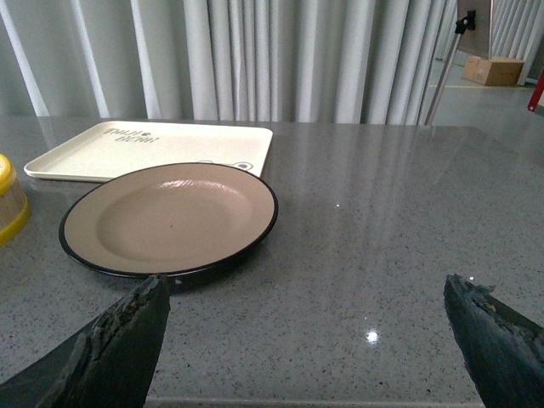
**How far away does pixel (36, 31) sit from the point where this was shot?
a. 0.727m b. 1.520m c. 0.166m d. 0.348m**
a

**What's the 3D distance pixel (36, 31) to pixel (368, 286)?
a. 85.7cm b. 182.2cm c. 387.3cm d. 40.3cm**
a

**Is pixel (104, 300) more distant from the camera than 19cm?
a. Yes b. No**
a

